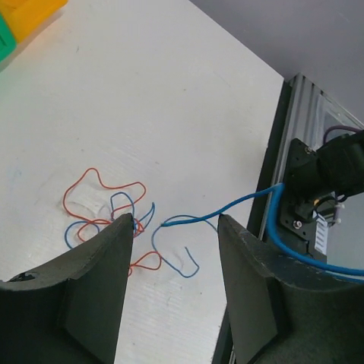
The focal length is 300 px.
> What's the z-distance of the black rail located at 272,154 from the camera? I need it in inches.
21.7
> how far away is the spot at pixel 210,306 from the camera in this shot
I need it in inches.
15.0
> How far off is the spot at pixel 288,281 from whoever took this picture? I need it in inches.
2.6
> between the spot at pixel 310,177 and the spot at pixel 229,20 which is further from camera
spot at pixel 229,20
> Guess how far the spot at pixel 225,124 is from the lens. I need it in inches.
20.4
